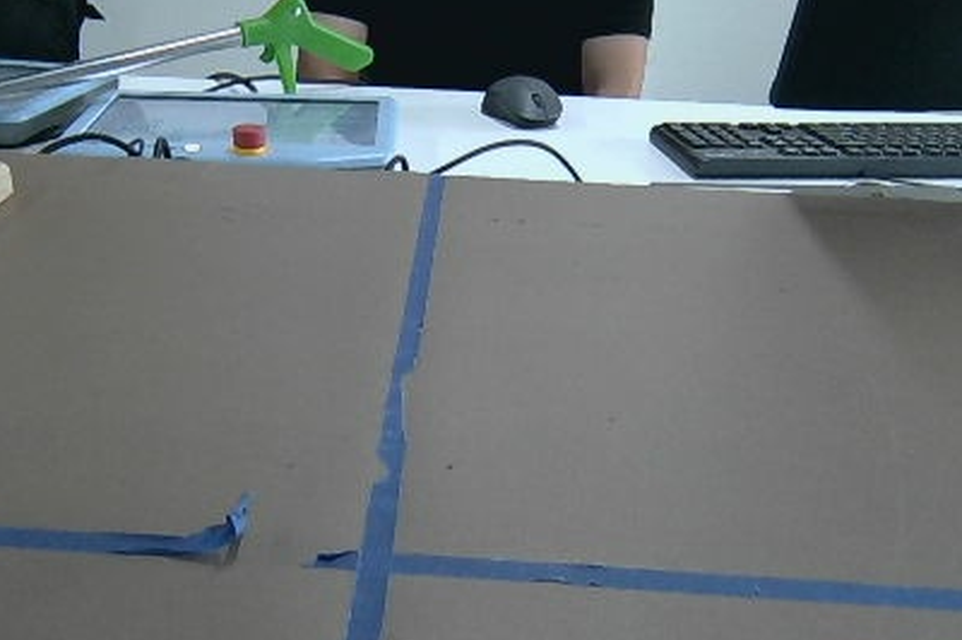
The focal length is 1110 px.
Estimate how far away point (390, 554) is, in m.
0.339
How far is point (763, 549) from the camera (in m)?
0.349
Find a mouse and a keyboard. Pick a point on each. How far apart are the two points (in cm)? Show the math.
Mouse: pixel (520, 102), depth ≈ 118.1 cm
Keyboard: pixel (900, 150), depth ≈ 109.1 cm
Offset in the image plane ≈ 37.1 cm
Depth offset = 118.1 - 109.1 = 9.0 cm
Total distance = sqrt(offset in the image plane^2 + depth offset^2) = sqrt(37.1^2 + 9.0^2) = 38.2 cm
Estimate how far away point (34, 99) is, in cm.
105.6
